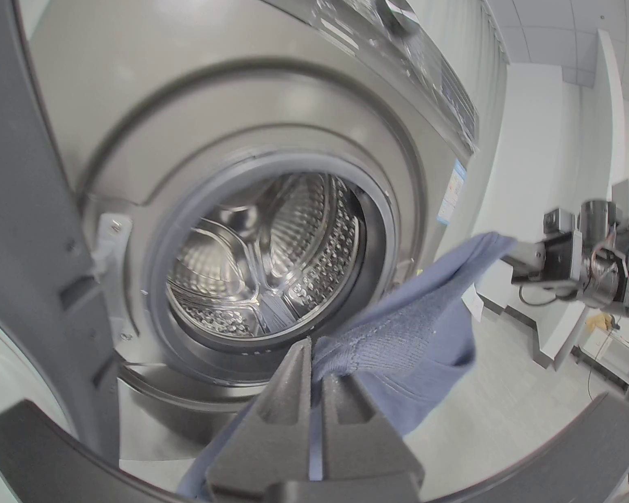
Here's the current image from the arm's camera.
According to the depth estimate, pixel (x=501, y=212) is 69 in from the camera.
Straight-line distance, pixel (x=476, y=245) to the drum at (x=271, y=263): 19 in.
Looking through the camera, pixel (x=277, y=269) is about 22 in away.
